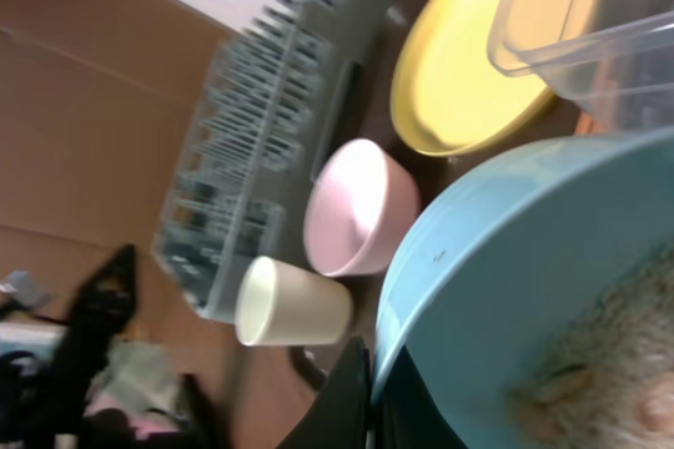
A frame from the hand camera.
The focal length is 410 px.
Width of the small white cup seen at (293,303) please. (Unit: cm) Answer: 6.6 cm
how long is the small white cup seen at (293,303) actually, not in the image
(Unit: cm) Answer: 10.2 cm
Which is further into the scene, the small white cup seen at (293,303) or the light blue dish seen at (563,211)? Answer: the small white cup
